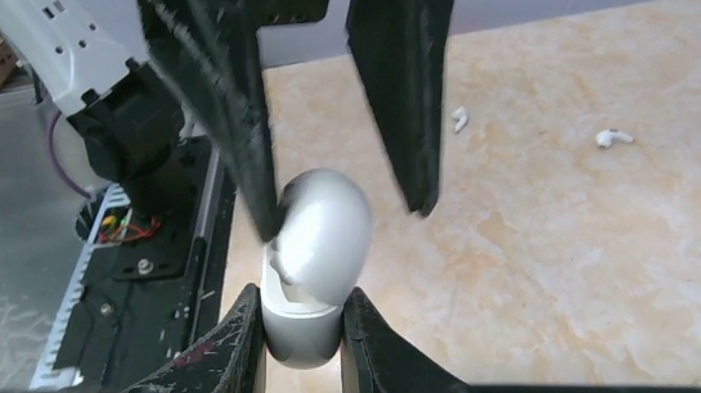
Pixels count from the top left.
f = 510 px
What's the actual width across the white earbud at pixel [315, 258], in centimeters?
2.4 centimeters

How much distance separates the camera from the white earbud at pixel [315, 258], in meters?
0.116 meters

